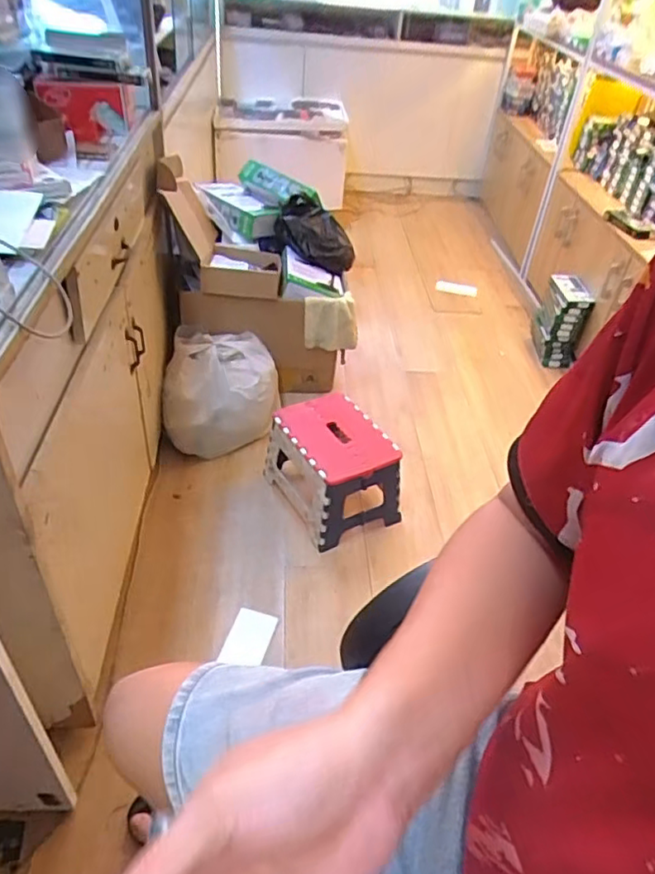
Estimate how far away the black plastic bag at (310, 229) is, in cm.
179.3
